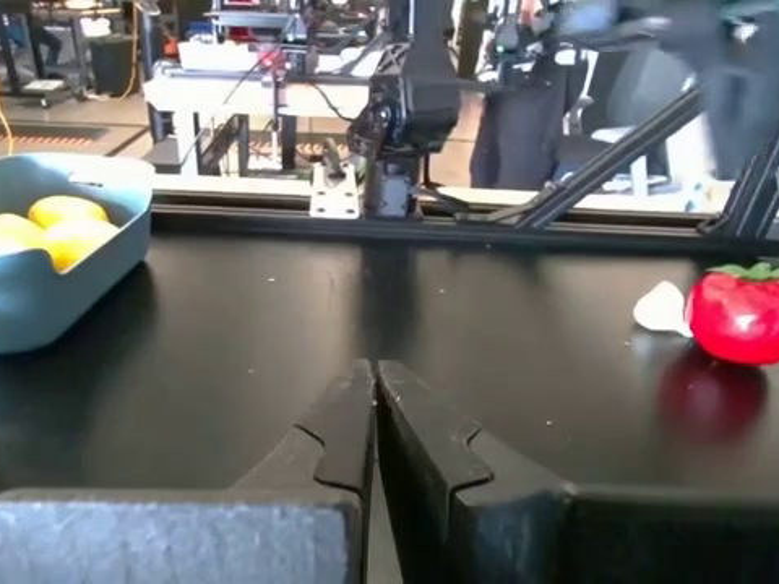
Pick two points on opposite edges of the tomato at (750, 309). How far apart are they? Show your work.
Real size ~ 5.6 cm
Opposite edges: (745, 364), (753, 280)
Apparent size = sqrt((753 - 745)**2 + (364 - 280)**2) = 84 px
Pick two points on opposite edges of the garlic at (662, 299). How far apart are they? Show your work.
Real size ~ 3.8 cm
Opposite edges: (662, 281), (662, 331)
Apparent size = 331 - 281 = 50 px
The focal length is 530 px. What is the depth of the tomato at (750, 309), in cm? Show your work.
Distance = focal length * real size / apparent size = 530 * 5.6 / 84 = 35.3 cm
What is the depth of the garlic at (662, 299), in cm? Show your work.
Distance = focal length * real size / apparent size = 530 * 3.8 / 50 = 40.3 cm
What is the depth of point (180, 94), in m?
1.502
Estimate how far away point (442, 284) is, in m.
0.451
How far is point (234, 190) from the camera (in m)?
0.634
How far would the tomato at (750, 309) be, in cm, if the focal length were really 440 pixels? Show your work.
Distance = focal length * real size / apparent size = 440 * 5.6 / 84 = 29.3 cm
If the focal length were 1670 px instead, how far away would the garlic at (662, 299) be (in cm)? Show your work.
Distance = focal length * real size / apparent size = 1670 * 3.8 / 50 = 126.9 cm
